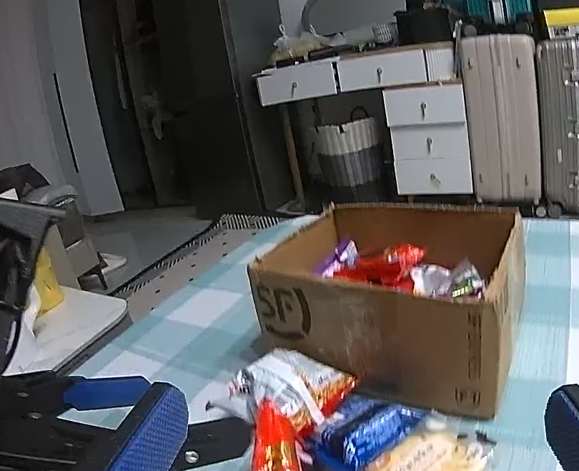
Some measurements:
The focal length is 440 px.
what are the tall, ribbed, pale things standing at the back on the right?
they look like hard-shell suitcases.

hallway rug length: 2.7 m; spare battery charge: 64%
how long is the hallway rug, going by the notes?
the hallway rug is 2.7 m long.

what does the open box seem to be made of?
it seems to be made of brown cardboard.

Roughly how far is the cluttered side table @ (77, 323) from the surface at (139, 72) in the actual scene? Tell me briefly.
I'd say 2.39 m.

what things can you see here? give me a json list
["cardboard box", "snack packets", "white desk with drawers", "suitcases", "basket", "checked surface", "gripper"]

